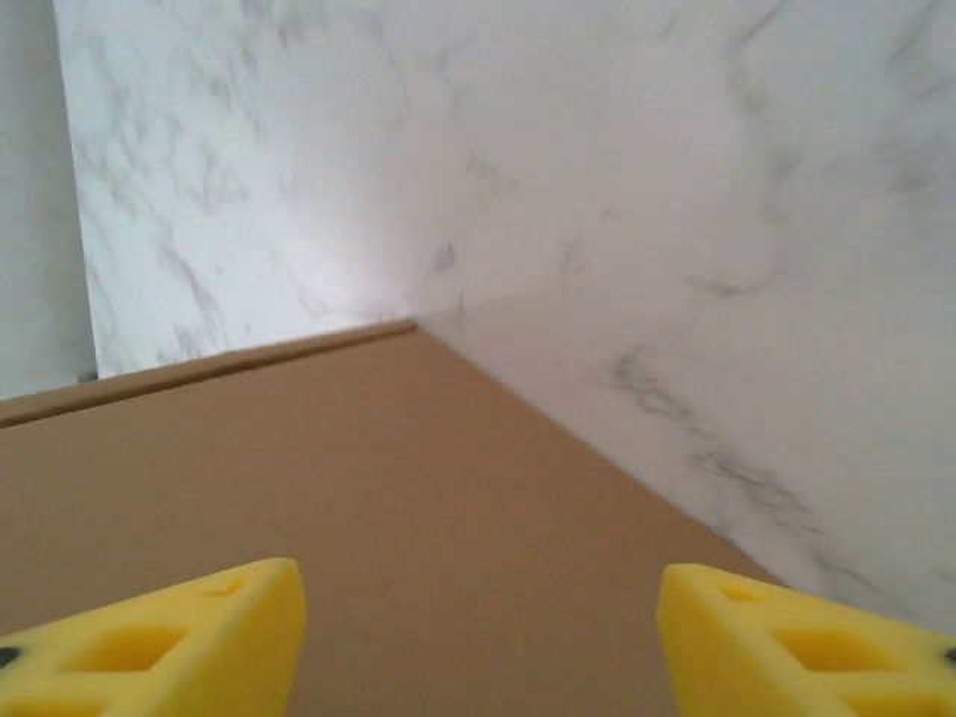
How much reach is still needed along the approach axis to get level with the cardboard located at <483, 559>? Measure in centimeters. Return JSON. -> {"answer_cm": 4.2}
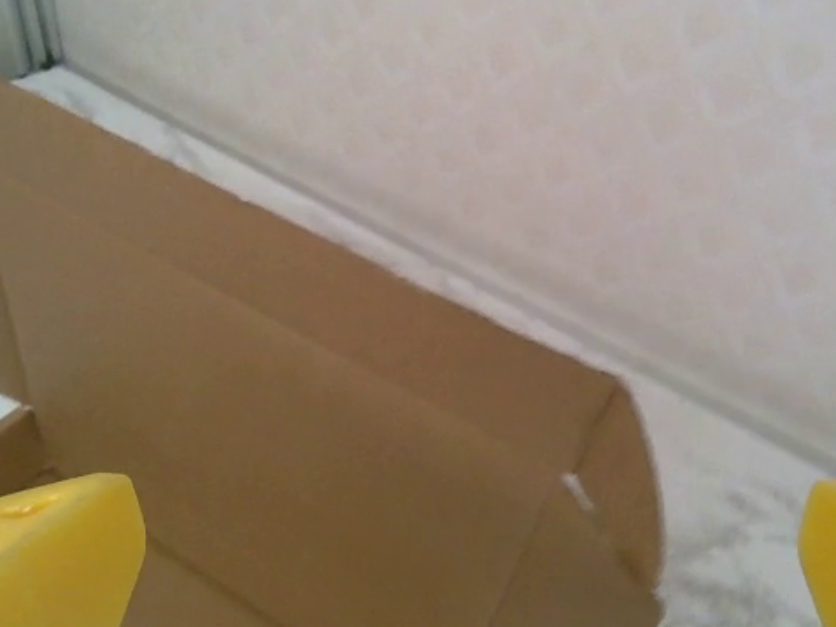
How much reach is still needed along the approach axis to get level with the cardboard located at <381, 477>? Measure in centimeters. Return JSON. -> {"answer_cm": 12.7}
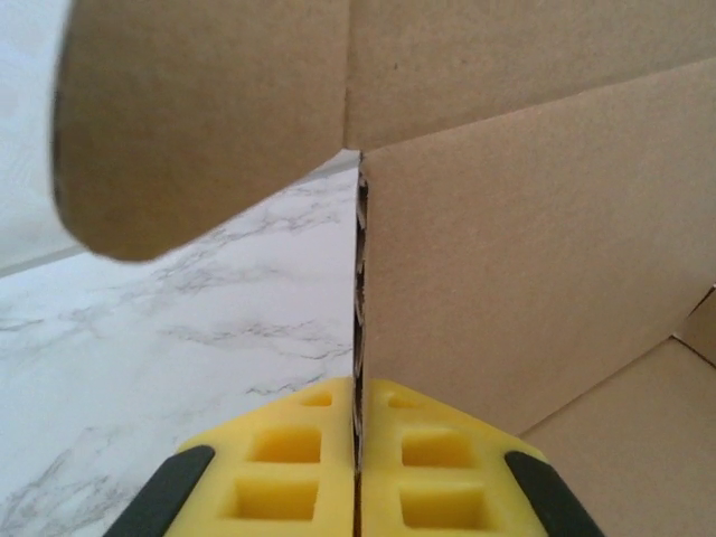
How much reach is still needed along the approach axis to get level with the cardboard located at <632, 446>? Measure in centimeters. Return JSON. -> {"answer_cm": 9.5}
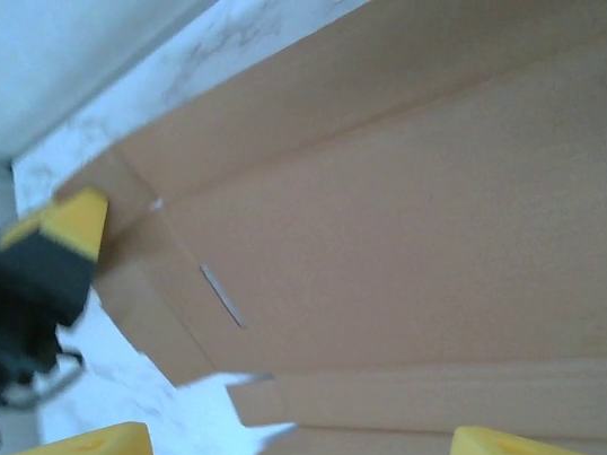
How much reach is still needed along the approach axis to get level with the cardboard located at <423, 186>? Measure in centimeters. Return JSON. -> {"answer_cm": 15.4}
